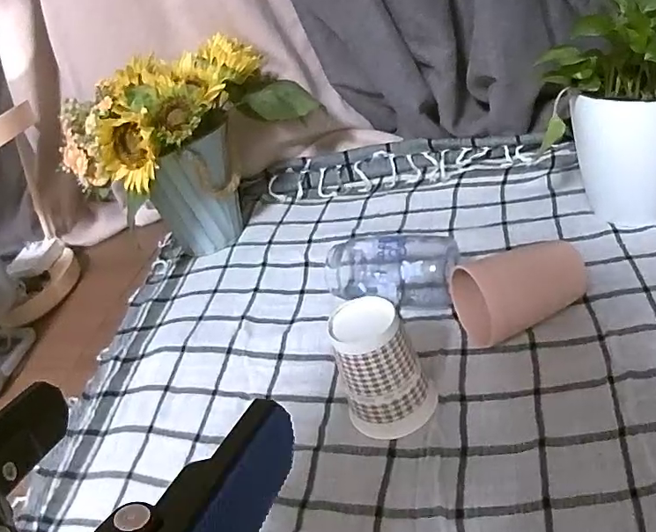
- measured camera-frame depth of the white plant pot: 479 mm
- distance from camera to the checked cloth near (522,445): 357 mm
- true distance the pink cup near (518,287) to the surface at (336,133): 472 mm
